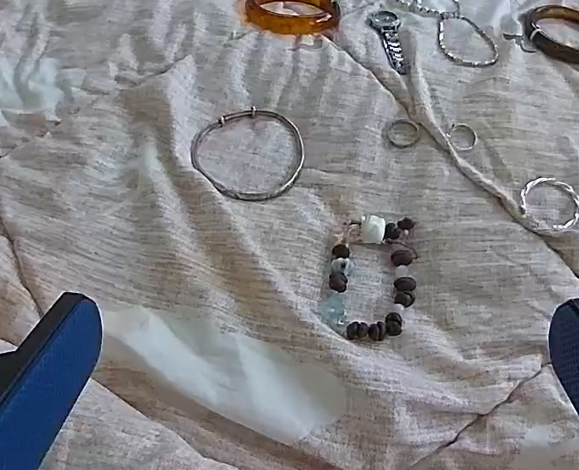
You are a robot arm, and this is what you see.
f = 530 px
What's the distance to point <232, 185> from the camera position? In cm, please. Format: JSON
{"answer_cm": 32.1}
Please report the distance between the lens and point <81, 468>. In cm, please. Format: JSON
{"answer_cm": 19.0}
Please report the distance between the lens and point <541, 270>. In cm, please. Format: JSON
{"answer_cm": 26.9}
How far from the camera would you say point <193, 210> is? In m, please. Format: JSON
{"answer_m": 0.302}
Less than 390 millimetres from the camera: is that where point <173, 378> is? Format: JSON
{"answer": true}
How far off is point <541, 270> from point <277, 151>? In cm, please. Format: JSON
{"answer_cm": 17.6}
